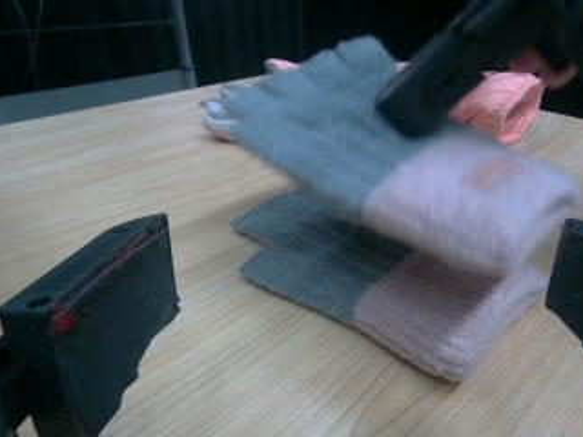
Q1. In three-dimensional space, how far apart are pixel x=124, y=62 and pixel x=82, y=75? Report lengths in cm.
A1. 15.8 cm

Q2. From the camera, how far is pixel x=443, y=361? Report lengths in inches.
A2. 5.8 in

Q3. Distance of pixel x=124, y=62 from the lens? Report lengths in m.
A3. 1.597 m

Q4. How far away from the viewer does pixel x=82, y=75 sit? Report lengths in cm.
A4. 156.1 cm

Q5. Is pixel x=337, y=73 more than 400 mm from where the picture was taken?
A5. nope

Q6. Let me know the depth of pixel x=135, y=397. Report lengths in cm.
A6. 15.1 cm

